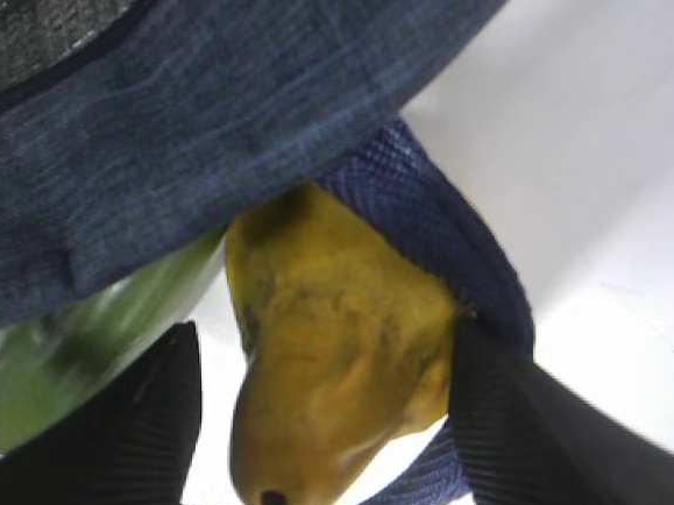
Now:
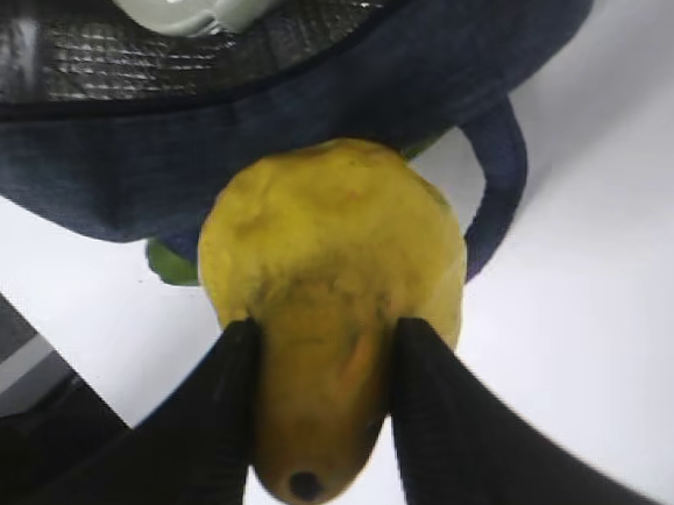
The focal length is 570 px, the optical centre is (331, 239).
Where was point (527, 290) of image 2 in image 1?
hidden
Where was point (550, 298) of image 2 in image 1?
hidden
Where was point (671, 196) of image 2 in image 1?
[623, 241]
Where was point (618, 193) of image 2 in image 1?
[552, 238]
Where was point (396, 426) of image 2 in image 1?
on the gripper
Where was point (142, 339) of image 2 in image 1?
out of view
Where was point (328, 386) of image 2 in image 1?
moved
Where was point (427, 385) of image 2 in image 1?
on the gripper
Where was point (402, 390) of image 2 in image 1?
on the gripper
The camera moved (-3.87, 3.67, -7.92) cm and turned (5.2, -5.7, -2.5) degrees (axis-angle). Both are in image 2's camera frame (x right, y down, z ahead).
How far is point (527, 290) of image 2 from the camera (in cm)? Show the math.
Same point in image 1: hidden, so can't triangulate
Estimated depth ≈ 25.4 cm
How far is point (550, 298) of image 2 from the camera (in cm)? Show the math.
Same point in image 1: hidden, so can't triangulate
Estimated depth ≈ 25.2 cm
